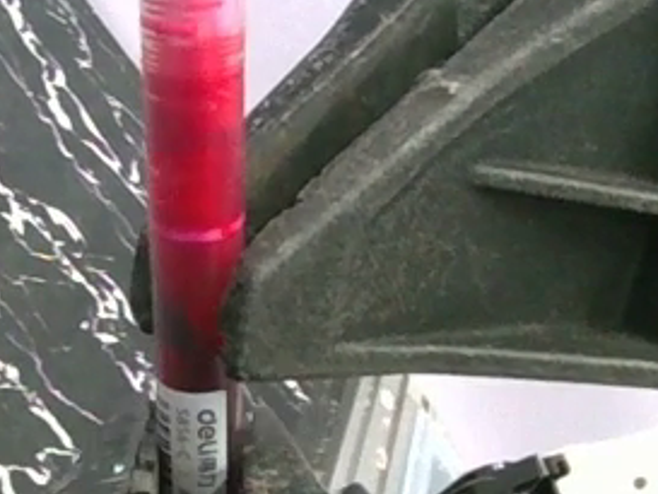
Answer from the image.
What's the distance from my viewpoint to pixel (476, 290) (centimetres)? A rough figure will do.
13 cm
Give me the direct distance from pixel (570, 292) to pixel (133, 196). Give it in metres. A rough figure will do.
0.52 m
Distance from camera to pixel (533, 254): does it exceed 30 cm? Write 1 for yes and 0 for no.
0
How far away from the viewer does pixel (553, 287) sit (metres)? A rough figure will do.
0.14 m
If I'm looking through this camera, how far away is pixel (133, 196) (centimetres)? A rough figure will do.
64 cm
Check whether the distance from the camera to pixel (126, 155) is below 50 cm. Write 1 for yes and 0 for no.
0
